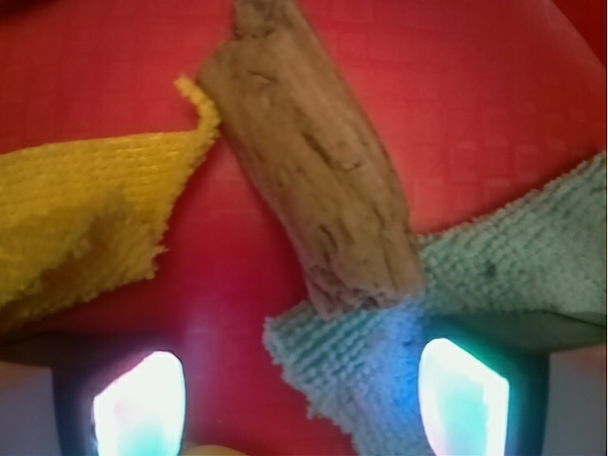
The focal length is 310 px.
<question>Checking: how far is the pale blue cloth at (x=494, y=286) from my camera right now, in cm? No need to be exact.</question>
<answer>6 cm</answer>
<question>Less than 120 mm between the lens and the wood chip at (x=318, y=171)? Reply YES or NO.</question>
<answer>YES</answer>
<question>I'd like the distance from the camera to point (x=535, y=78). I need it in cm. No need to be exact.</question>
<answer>7 cm</answer>
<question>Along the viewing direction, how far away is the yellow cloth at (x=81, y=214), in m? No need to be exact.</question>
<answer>0.06 m</answer>
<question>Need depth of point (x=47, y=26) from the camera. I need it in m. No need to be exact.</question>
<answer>0.06 m</answer>
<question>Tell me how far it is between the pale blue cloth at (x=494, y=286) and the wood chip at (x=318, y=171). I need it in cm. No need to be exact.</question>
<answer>5 cm</answer>
